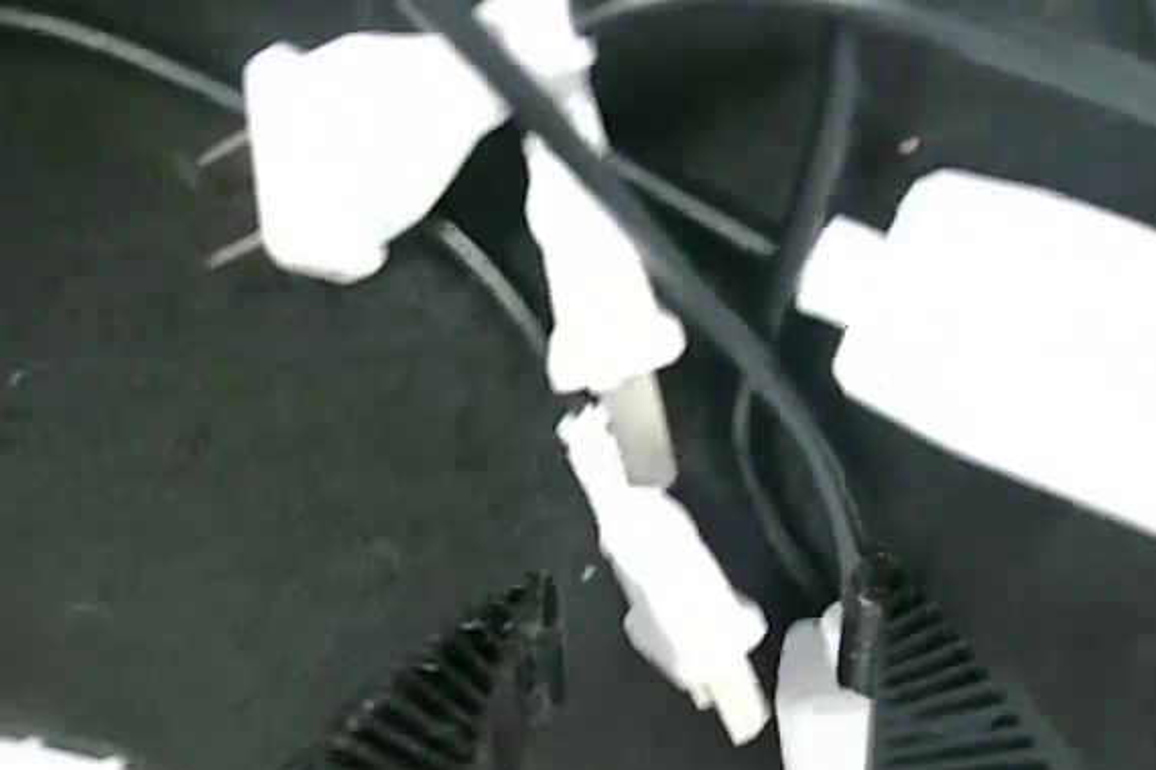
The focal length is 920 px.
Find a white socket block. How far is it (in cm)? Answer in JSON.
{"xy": [1067, 366], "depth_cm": 9.8}
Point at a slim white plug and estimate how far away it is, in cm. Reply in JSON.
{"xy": [661, 571], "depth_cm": 12.5}
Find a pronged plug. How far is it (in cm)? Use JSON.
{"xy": [348, 133], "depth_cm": 10.0}
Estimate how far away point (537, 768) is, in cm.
16.5
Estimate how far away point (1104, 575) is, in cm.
13.8
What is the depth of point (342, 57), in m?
0.098
